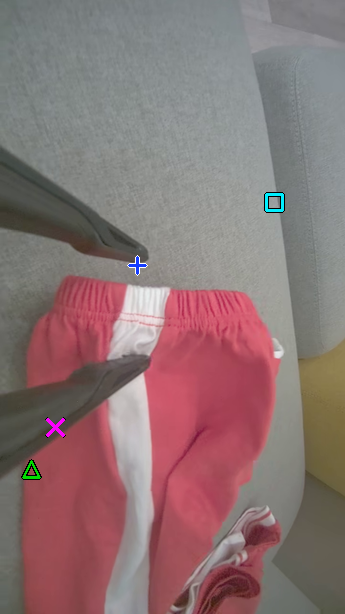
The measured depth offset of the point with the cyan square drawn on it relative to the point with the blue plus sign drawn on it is 9.9cm.
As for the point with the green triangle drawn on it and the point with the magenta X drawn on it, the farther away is the point with the green triangle drawn on it.
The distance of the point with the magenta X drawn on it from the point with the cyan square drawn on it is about 27.9cm.
